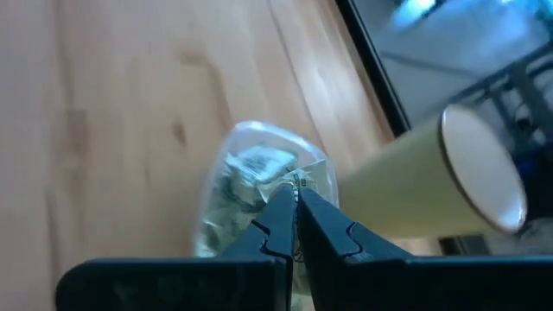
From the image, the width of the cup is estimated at 0.087 meters.
